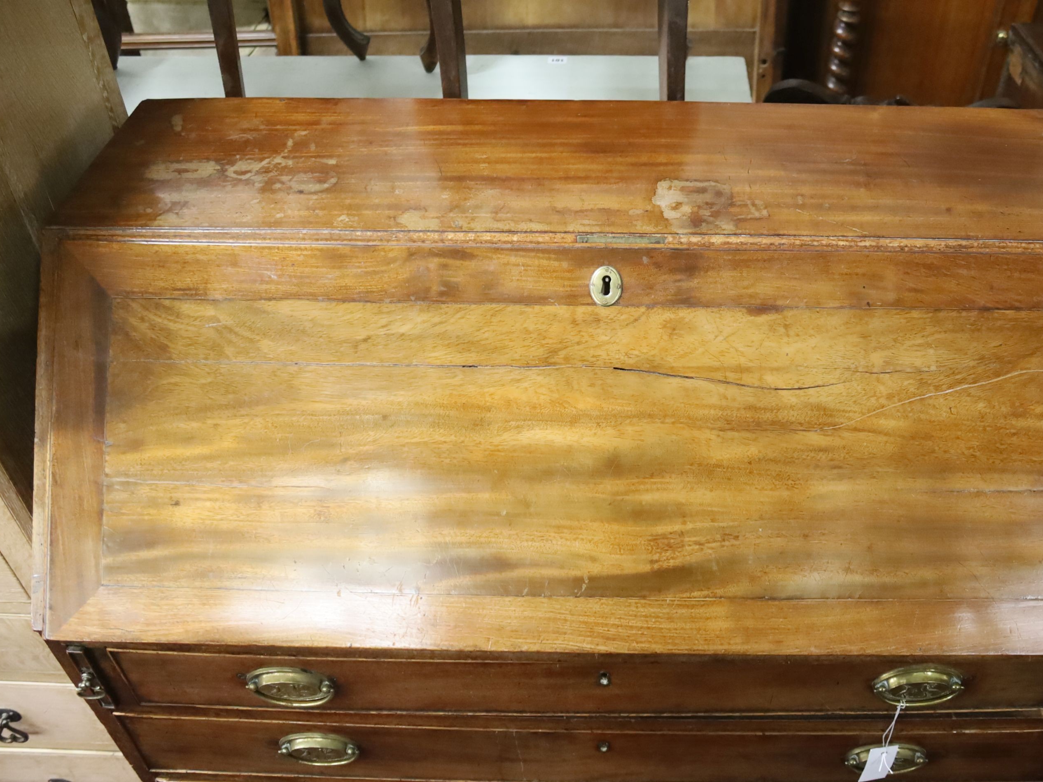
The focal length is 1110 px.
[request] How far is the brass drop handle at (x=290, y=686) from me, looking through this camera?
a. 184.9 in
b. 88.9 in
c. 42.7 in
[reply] c.
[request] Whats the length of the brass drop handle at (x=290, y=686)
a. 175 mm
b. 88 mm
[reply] b.
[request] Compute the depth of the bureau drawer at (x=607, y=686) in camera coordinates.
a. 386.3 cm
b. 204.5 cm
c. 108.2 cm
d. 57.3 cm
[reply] c.
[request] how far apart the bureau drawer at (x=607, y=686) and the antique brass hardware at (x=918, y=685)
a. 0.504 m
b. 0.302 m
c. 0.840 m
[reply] b.
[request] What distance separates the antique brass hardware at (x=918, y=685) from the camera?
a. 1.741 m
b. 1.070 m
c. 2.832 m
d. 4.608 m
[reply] b.
